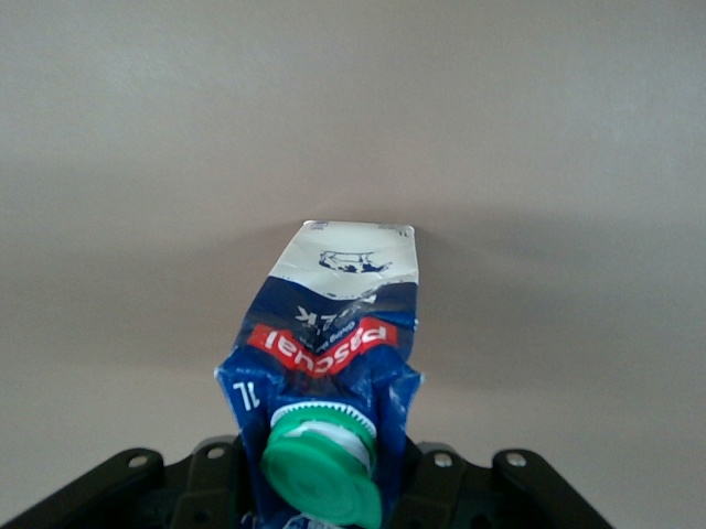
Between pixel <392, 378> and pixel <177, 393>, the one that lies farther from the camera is pixel <177, 393>.
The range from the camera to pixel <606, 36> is 26.6 centimetres.
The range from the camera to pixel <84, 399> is 34.0 centimetres.
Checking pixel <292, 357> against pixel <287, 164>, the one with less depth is pixel <292, 357>.
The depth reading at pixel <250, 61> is 26.8 centimetres.
